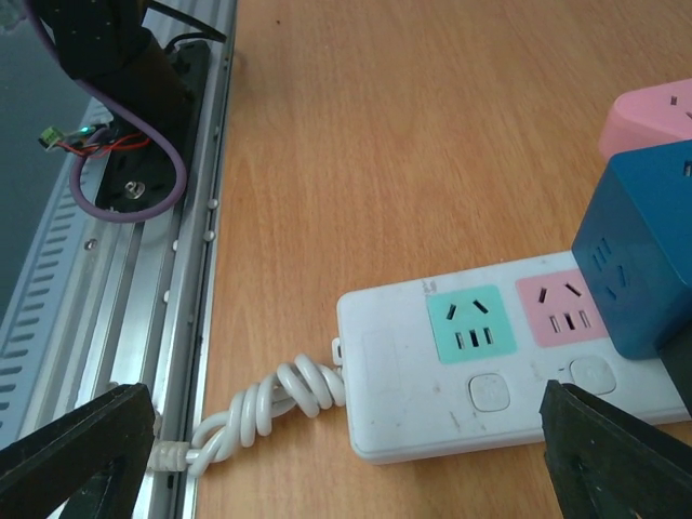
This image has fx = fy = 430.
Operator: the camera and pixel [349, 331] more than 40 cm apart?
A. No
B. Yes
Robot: A. No
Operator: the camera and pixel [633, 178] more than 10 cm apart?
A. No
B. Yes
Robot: B. Yes
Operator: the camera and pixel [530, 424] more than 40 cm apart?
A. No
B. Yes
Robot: A. No
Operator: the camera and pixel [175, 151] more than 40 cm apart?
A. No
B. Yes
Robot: A. No
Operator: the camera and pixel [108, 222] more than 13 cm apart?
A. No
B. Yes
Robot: B. Yes
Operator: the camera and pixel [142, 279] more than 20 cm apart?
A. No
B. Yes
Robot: B. Yes
